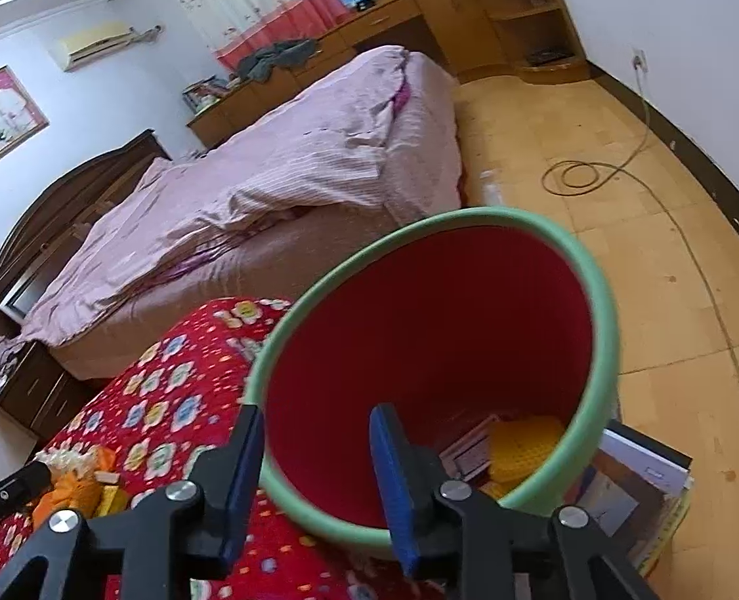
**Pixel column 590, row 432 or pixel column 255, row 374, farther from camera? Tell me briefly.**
It would be pixel column 255, row 374.

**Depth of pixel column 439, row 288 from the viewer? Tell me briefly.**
Close to 34.4 centimeters.

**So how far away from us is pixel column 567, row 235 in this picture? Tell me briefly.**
Depth: 22.4 centimeters.

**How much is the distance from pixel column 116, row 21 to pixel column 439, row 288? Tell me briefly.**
Just about 401.6 centimeters.

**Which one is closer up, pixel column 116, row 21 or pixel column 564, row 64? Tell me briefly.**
Pretty sure it's pixel column 564, row 64.

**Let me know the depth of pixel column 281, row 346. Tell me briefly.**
It's roughly 30.5 centimeters from the lens.

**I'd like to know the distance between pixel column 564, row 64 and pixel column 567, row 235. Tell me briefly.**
approx 223.3 centimeters

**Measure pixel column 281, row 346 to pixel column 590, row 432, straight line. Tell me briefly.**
22.6 centimeters or so.

